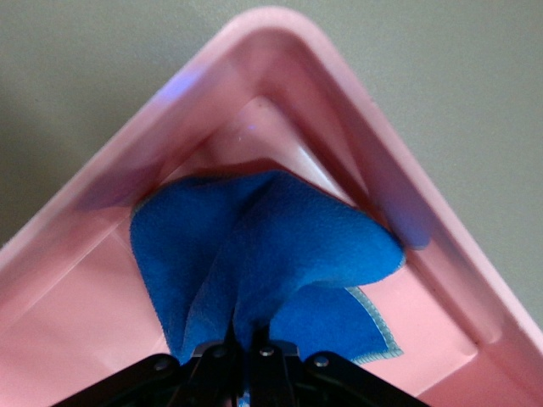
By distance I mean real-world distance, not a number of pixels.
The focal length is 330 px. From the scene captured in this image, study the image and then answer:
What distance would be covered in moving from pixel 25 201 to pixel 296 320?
16.3 centimetres

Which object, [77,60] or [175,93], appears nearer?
[175,93]

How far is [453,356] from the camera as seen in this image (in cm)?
21.4

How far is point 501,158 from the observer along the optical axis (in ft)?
0.60

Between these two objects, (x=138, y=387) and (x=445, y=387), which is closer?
(x=138, y=387)

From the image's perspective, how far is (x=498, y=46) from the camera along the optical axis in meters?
0.17

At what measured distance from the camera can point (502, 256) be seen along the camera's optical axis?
199mm

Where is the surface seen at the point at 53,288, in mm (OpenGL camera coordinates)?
(-127, -48, -188)

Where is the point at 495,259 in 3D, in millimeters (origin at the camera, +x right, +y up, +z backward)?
(136, -34, -200)

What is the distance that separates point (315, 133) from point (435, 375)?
18.2cm

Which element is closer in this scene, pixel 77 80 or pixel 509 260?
pixel 77 80

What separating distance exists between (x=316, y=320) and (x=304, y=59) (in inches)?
5.97

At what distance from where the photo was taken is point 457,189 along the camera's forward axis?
0.19 meters

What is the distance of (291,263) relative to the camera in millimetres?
135

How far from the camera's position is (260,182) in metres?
0.16

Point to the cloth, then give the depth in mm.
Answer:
[272, 247], 139 mm

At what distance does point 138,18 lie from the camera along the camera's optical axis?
15.5 centimetres

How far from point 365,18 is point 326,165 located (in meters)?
0.07
